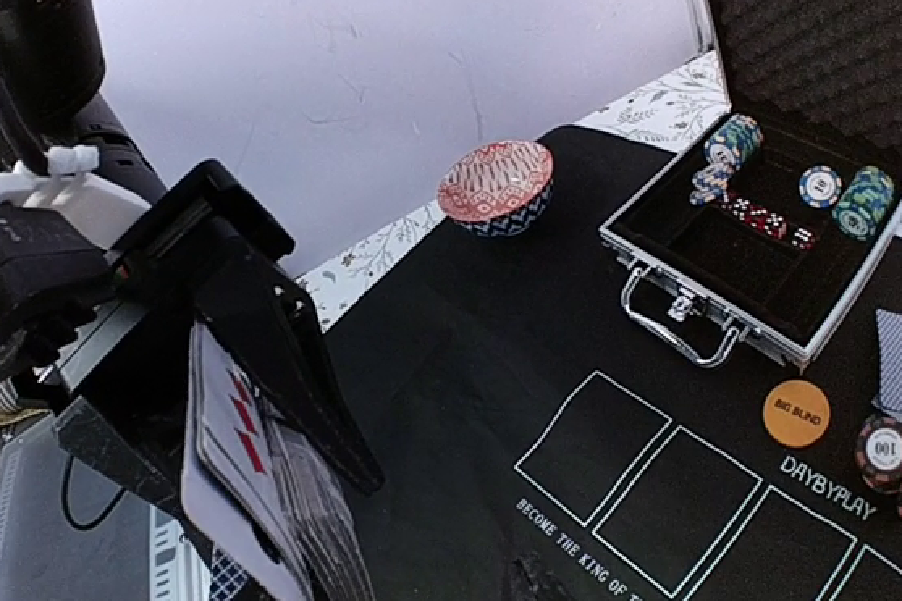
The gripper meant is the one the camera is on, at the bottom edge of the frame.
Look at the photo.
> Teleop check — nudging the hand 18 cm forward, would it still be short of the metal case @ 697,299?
yes
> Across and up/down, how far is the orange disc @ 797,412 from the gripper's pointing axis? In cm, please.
Move 26.5 cm to the right and 10.4 cm down.
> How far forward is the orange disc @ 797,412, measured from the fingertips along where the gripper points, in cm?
Roughly 16.6 cm ahead of the tips.
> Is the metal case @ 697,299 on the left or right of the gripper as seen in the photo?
The answer is right.
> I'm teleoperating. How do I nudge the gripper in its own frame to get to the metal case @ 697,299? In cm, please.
The fingertips will meet the metal case @ 697,299 after a gripper-frame move of 21.9 cm to the right, 6.5 cm down and 25.8 cm forward.
